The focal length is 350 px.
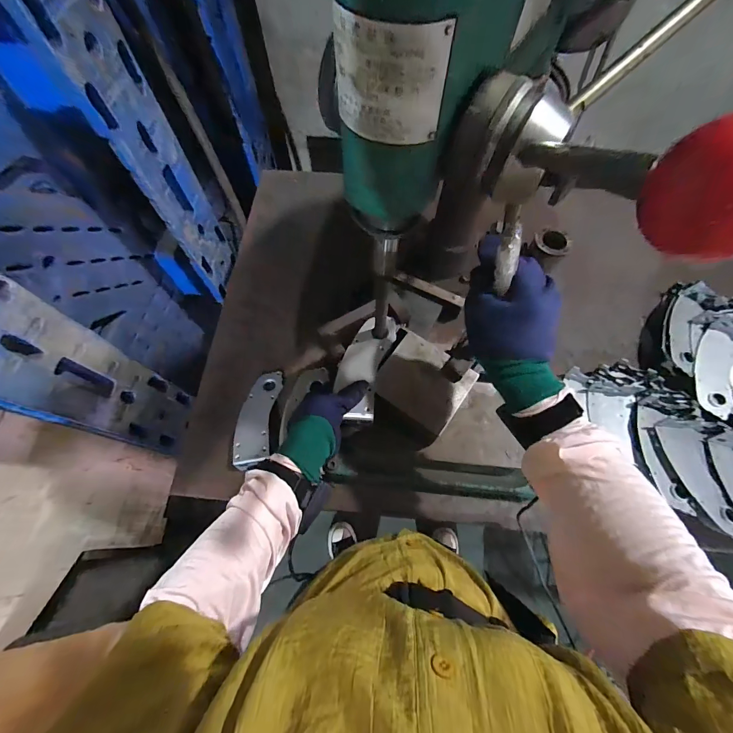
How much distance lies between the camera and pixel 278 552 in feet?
1.35

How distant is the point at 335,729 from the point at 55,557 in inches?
35.24

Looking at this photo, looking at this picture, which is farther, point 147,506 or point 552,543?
point 147,506

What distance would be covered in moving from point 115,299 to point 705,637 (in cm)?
98.6

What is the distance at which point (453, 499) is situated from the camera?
1.981ft

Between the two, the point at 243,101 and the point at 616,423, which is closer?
the point at 616,423

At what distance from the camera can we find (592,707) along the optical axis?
19.8cm

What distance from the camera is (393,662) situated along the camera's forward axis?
211 mm

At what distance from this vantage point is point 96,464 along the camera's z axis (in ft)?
2.74

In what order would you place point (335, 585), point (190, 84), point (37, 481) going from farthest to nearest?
point (190, 84) → point (37, 481) → point (335, 585)

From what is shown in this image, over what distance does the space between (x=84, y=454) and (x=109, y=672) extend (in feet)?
2.43

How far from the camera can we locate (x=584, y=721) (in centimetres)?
18.8

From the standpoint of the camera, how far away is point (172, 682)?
0.23 metres

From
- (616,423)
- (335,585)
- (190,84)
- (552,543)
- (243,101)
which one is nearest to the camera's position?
(552,543)

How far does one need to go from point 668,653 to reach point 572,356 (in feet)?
1.83

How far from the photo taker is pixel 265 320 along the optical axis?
2.390 ft

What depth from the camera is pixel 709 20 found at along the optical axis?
77.2 centimetres

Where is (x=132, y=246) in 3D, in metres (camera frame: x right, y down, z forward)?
(-0.522, -0.268, 0.779)

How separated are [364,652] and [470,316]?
0.948ft

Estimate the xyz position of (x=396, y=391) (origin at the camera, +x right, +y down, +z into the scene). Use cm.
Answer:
(4.4, 3.6, 50.8)

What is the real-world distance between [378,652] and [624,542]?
206 mm

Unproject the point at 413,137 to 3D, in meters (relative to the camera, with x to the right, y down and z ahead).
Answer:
(0.030, -0.148, 0.225)

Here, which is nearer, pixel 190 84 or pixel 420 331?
pixel 420 331
